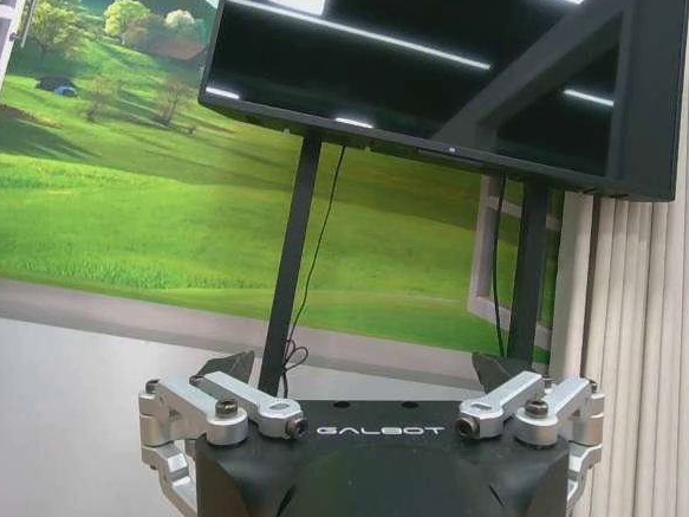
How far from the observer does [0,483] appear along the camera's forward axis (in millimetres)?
965

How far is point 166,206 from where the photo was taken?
1.07m

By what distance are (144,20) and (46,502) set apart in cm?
111.3

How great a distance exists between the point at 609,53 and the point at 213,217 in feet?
3.02

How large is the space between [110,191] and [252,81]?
45.8 centimetres

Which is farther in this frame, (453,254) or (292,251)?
(453,254)

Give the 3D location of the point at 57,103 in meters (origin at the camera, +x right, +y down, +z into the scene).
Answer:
(-0.673, -0.363, 1.069)

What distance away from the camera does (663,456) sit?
959mm

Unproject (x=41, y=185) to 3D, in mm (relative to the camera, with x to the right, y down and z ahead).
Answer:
(-690, -167, 1044)

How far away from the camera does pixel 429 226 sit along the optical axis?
1.12 m

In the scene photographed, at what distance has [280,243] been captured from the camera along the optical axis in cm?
108.2

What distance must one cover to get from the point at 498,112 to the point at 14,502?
1.27 m

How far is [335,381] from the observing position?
105.6 cm

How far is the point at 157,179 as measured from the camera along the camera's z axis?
1072 millimetres

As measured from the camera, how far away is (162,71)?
1104 millimetres

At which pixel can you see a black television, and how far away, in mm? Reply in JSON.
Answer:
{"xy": [454, 60], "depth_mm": 903}
